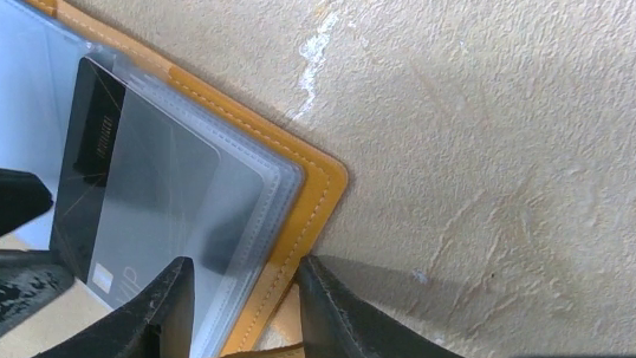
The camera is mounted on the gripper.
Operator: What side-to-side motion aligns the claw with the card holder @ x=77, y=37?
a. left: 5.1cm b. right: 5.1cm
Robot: a
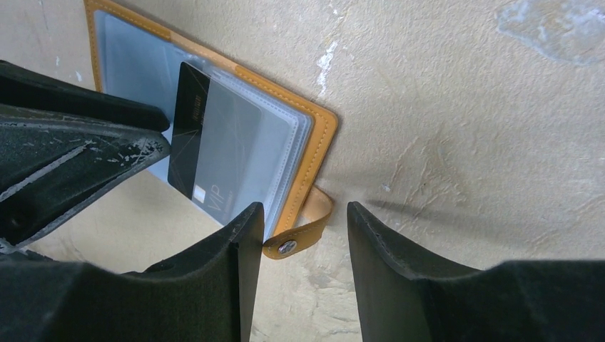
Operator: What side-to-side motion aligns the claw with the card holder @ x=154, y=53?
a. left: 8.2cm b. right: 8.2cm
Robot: a
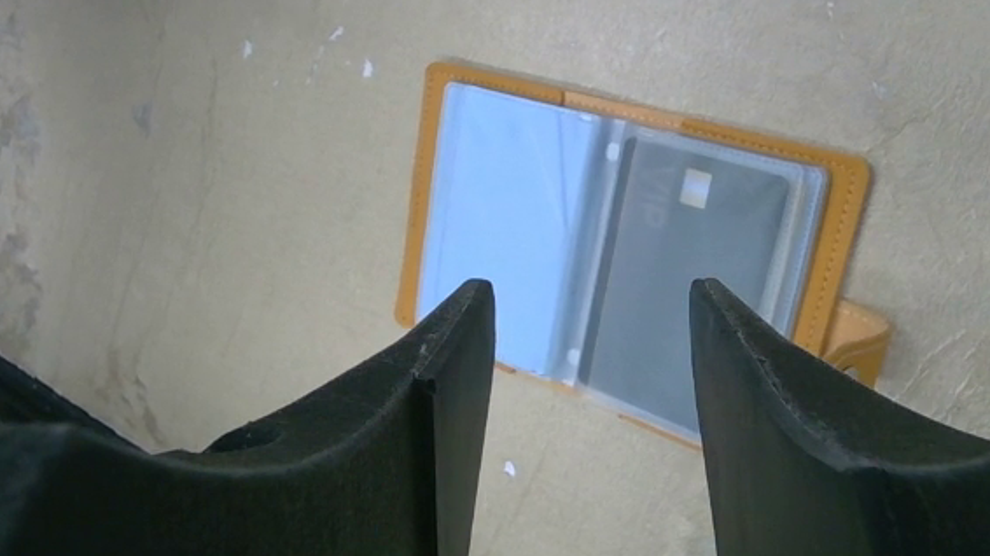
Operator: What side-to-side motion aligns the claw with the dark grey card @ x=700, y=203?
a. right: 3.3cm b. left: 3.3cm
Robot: a
